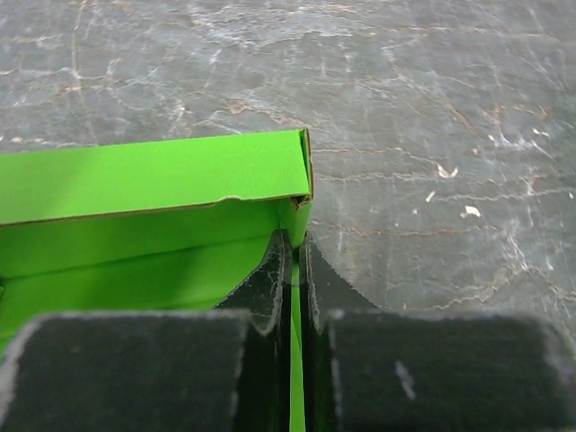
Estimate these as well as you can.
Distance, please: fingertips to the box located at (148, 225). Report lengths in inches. 2.3
